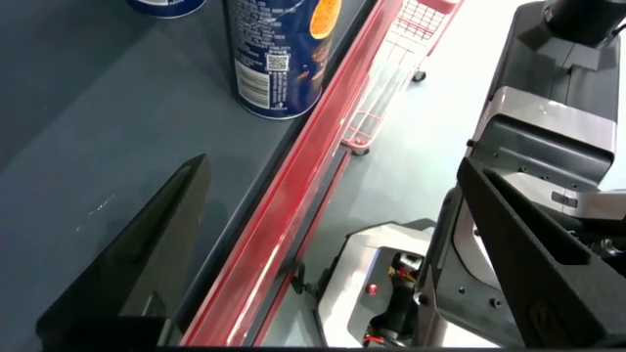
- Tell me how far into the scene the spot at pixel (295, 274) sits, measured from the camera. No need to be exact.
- ~42 inches
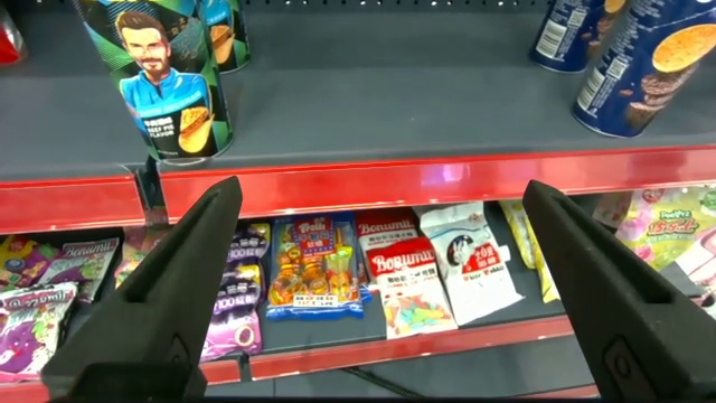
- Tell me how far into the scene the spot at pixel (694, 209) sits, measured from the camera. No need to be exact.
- ~25 inches
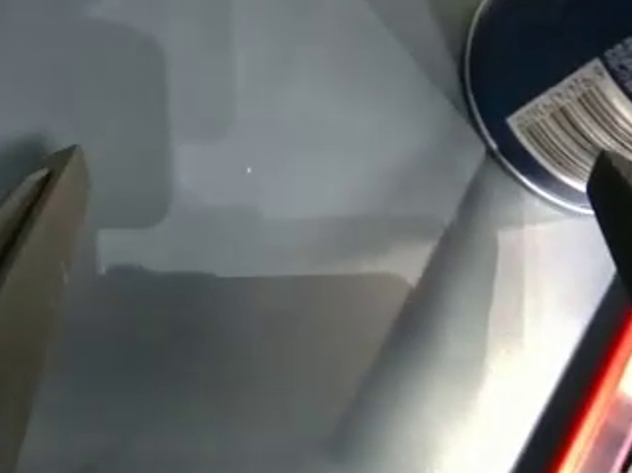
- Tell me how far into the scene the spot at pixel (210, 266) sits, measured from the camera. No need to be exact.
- ~6 inches
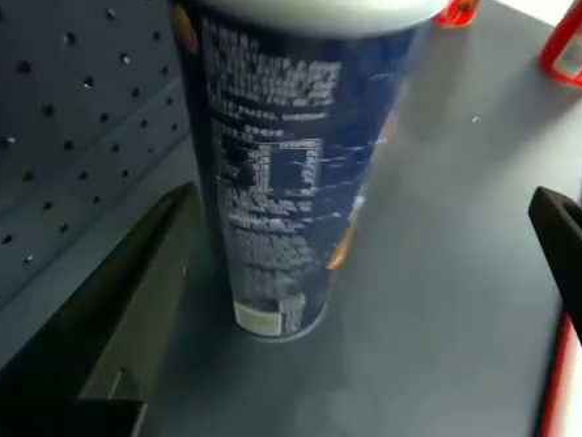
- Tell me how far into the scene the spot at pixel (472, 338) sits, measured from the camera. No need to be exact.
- ~10 inches
